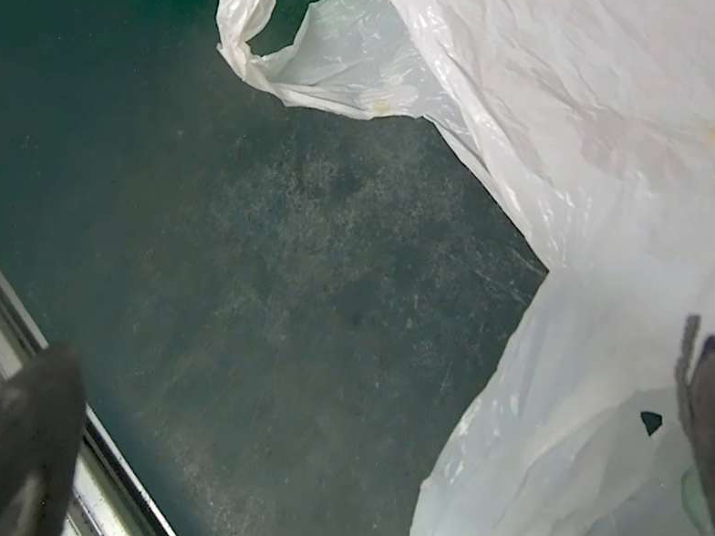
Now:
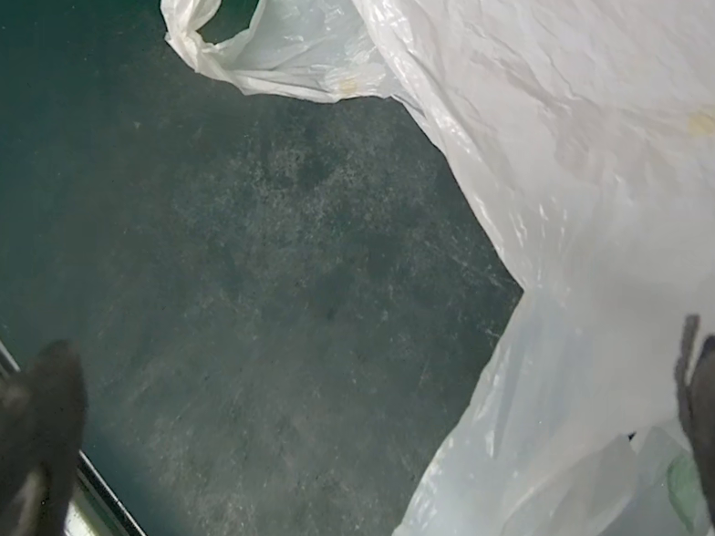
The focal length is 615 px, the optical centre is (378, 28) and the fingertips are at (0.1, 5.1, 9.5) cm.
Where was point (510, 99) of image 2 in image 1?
[540, 102]
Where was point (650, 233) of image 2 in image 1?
[668, 223]
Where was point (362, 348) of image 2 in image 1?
[386, 354]
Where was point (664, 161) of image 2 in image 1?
[682, 164]
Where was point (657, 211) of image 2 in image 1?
[674, 204]
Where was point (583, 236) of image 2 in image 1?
[605, 222]
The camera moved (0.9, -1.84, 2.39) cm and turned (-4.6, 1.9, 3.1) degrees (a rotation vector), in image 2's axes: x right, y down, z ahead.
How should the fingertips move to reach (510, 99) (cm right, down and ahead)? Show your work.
In image 1: (540, 102)
Lens distortion: small
Corrected for the turn = (540, 102) rotated by (4.6, -1.9, -3.1) degrees = (520, 44)
Parallax in y = 44 − 99 = -55 px
Pixels from centre = 44 − 28 = 16 px
Depth = (focal length × move down − pixels from centre × move ahead) / parallax = (615 × (-1.84) − 16 × 2.39) / (-55) = (-1131.6 − 38.24) / (-55) = -1169.84 / (-55) = 21.3 cm
Right of the camera ≈ 4.6 cm
Down from the camera ≈ 2.3 cm
Offset = (right, down, depth) − fingertips = (4.6, 2.3, 21.3) − (0.1, 5.1, 9.5) = (4.5, -2.8, 11.8) cm
Between the fingers? no
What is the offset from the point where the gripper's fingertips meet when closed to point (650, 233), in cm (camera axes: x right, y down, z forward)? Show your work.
In image 1: (668, 223)
Lens distortion: small
Corrected for the turn = (668, 223) rotated by (4.6, -1.9, -3.1) degrees = (646, 153)
Parallax in y = 153 − 233 = -80 px
Pixels from centre = 153 − 28 = 125 px
Depth = (focal length × move down − pixels from centre × move ahead) / parallax = (615 × (-1.84) − 125 × 2.39) / (-80) = (-1131.6 − 298.75) / (-80) = -1430.35 / (-80) = 17.9 cm
Right of the camera ≈ 7.9 cm
Down from the camera ≈ 5.6 cm
Offset = (right, down, depth) − fingertips = (7.9, 5.6, 17.9) − (0.1, 5.1, 9.5) = (7.8, 0.5, 8.4) cm
Between the fingers? no
